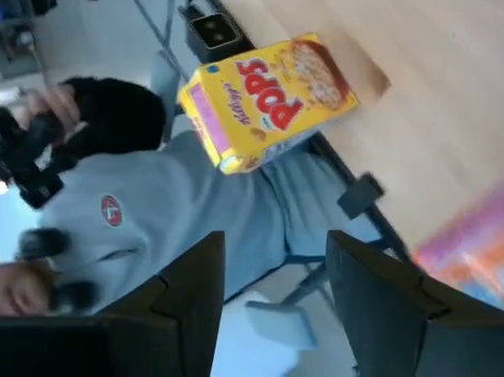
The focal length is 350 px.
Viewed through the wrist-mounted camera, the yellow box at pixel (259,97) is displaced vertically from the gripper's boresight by one inch up.
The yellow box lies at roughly ten inches from the camera.
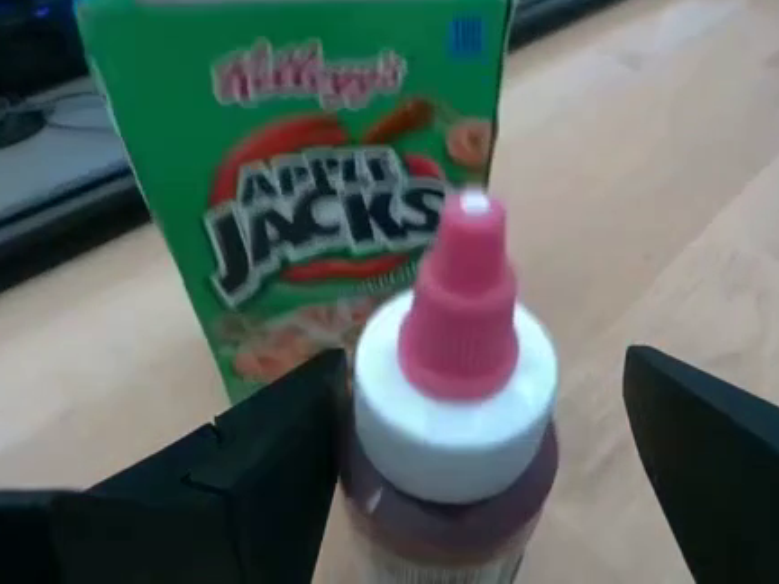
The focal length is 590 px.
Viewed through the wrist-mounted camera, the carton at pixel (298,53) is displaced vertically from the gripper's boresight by two inches up.
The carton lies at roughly four inches from the camera.
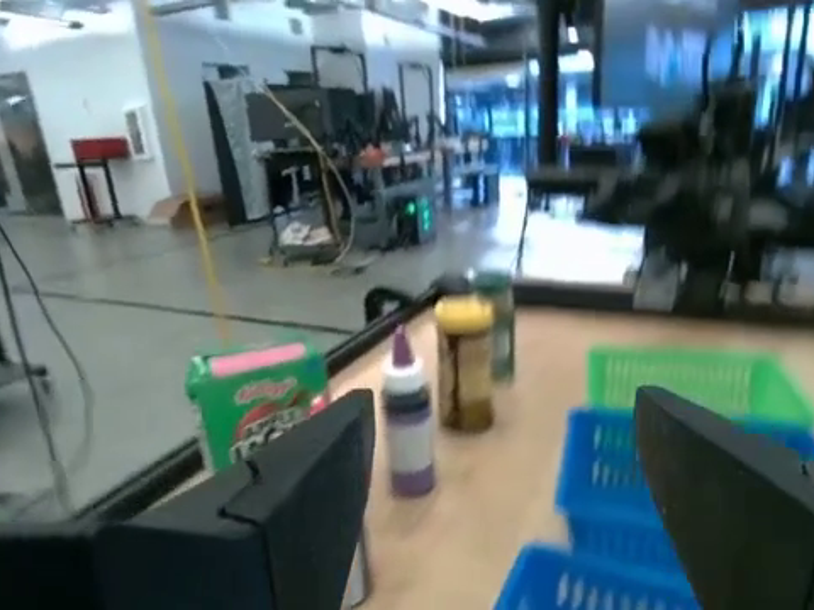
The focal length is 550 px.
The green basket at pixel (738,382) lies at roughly eighteen inches from the camera.
